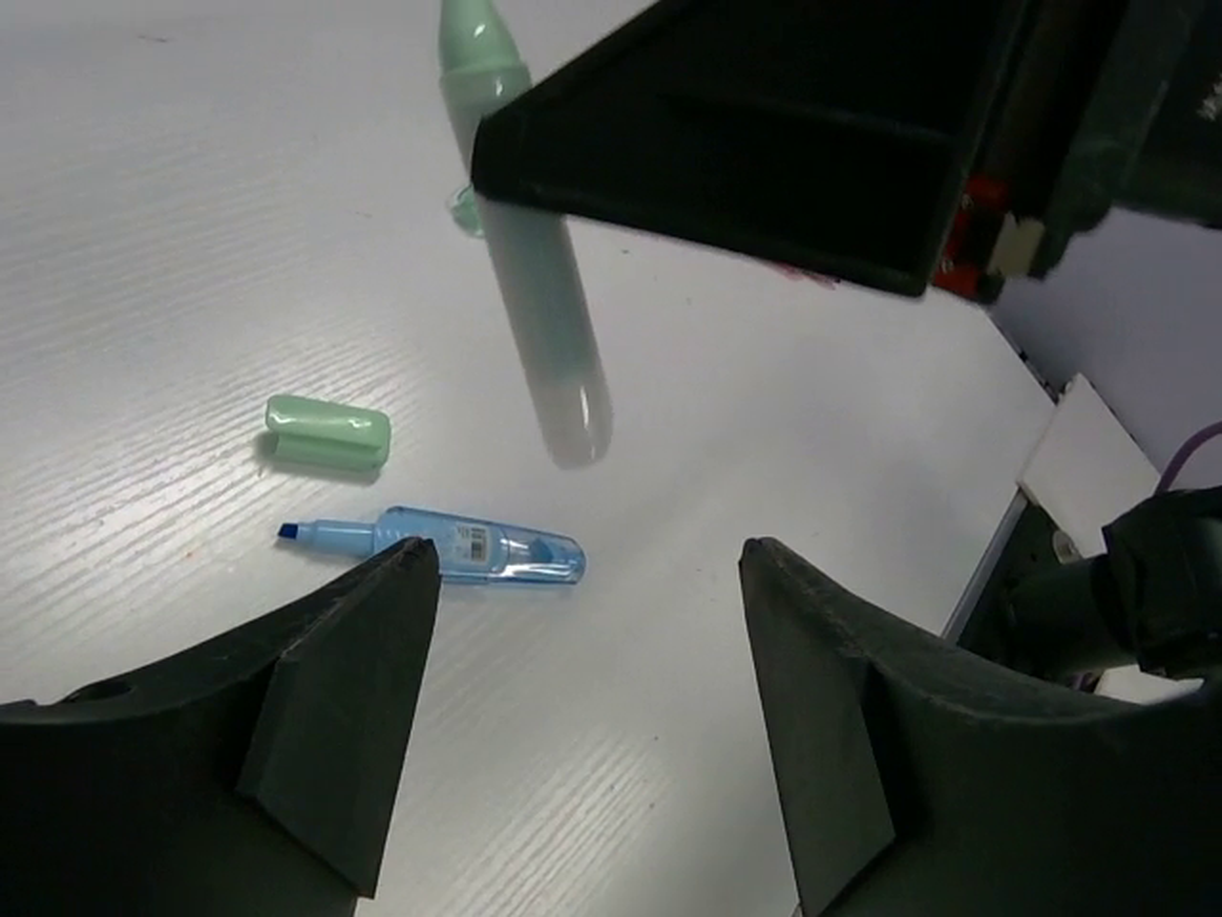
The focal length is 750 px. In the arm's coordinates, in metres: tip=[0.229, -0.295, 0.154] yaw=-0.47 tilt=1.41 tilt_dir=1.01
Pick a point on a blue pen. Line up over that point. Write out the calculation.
Blue pen: at (482, 553)
Spot straight below the gripper: (395, 689)
Gap right in the image ≈ 0.023 m
Gap up in the image ≈ 0.051 m
Image right, in the arm's axes = (cos(yaw), sin(yaw)) = (cos(-0.47), sin(-0.47)) = (0.892, -0.453)
Image up, in the arm's axes = (-sin(yaw), cos(yaw)) = (0.453, 0.892)
Move = gap right × image right + gap up × image up = 0.023 × (0.892, -0.453) + 0.051 × (0.453, 0.892) = (0.044, 0.035) m
Goal = tip + move = (0.229, -0.295) + (0.044, 0.035) = (0.273, -0.260) m
Length of the move = √(0.044² + 0.035²) = 0.056 m
Already lined up (within 0.02 m)? 0.056 ≥ 0.02, so no
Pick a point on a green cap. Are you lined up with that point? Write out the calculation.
Green cap: at (329, 434)
Spot straight below the gripper: (395, 689)
Gap right in the image ≈ -0.039 m
Gap up in the image ≈ 0.083 m
Image right, in the arm's axes = (cos(yaw), sin(yaw)) = (cos(-0.47), sin(-0.47)) = (0.892, -0.453)
Image up, in the arm's axes = (-sin(yaw), cos(yaw)) = (0.453, 0.892)
Move = gap right × image right + gap up × image up = -0.039 × (0.892, -0.453) + 0.083 × (0.453, 0.892) = (0.003, 0.092) m
Goal = tip + move = (0.229, -0.295) + (0.003, 0.092) = (0.232, -0.203) m
Length of the move = √(0.003² + 0.092²) = 0.092 m
Lined up (within 0.02 m)? 0.092 ≥ 0.02, so no
